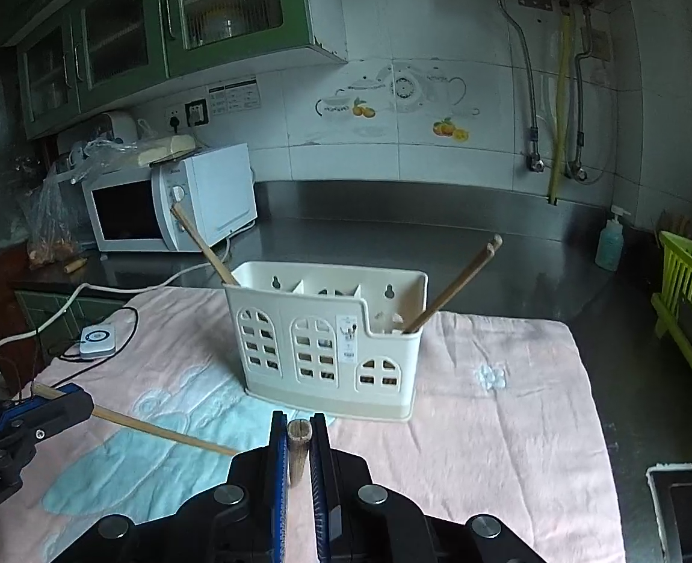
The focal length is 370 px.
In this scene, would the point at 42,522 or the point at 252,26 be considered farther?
the point at 252,26

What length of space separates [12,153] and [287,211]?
1.15m

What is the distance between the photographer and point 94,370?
0.45 meters

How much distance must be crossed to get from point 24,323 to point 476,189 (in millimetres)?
1608

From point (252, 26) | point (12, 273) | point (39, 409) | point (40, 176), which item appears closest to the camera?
point (39, 409)

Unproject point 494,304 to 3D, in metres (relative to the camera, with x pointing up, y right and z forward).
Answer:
(-0.035, 0.265, 0.623)

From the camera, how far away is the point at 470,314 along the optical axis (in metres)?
0.59

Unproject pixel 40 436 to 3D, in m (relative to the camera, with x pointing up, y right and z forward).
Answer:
(-0.071, -0.145, 0.121)

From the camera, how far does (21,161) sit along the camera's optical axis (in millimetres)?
1004

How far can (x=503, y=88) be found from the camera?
85.7 centimetres

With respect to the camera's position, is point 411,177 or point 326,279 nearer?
point 326,279

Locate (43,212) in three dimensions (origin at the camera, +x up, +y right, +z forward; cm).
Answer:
(28.6, -103.4, 96.4)

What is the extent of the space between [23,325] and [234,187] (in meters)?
0.96

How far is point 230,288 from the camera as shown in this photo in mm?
348

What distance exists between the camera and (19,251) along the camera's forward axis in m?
0.97

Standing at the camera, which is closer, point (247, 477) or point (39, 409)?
point (247, 477)

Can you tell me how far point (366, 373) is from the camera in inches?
13.74

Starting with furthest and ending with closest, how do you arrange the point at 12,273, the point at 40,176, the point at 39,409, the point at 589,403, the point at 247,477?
1. the point at 40,176
2. the point at 12,273
3. the point at 589,403
4. the point at 39,409
5. the point at 247,477

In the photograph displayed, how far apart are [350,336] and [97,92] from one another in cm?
102.7

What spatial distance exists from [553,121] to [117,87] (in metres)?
1.18

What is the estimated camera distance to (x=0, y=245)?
959 mm

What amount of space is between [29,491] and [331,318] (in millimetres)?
385

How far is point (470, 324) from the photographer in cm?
53.5
